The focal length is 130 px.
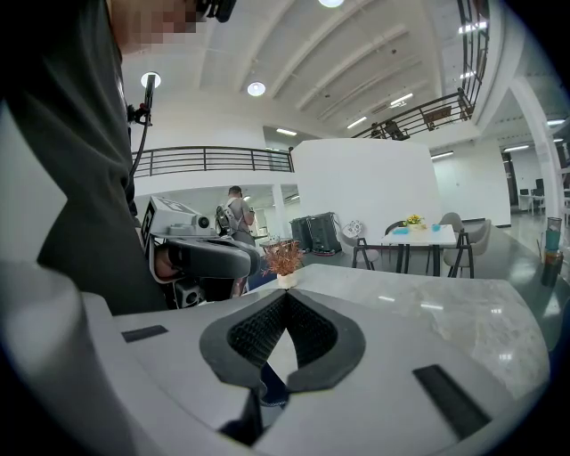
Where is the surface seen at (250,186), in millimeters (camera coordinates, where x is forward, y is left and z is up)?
(4105, 1149, 1159)

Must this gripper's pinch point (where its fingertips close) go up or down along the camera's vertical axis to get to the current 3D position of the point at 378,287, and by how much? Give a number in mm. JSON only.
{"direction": "down", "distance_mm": 237}

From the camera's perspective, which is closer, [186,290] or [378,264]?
[186,290]

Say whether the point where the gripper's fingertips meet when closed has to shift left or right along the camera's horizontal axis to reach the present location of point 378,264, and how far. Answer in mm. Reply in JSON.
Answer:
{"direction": "right", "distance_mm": 1696}

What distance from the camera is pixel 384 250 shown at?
259.9 centimetres

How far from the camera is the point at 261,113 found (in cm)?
440.9

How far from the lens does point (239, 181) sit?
3787 millimetres

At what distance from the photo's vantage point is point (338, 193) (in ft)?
11.424

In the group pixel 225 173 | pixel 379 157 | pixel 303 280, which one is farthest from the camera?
pixel 225 173

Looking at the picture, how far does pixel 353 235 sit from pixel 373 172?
155.9 centimetres

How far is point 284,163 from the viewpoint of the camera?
16.186 ft

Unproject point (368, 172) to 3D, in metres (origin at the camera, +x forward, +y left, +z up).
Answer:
(2.739, -1.886, 1.179)

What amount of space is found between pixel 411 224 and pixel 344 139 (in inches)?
114.78

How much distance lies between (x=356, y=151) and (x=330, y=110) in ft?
15.192

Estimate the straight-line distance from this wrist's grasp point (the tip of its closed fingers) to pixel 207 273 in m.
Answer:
0.079

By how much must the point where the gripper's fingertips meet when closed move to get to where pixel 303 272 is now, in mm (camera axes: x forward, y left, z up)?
(769, -117, -279)

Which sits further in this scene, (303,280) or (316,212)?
(316,212)

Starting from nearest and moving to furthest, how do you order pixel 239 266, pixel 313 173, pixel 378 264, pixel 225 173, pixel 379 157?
pixel 239 266 < pixel 378 264 < pixel 379 157 < pixel 225 173 < pixel 313 173

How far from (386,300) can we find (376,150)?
128.36 inches

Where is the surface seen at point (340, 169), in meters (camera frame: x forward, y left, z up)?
(3.309, -1.430, 1.425)

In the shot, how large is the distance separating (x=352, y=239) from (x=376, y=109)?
7.153 metres

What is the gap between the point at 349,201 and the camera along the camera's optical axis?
325.7 cm

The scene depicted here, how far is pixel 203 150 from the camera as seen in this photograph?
3293mm

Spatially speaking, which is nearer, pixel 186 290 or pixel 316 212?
pixel 186 290

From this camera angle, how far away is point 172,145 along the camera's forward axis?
2836 millimetres

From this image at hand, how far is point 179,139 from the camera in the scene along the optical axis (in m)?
2.948

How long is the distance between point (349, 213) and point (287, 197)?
4218mm
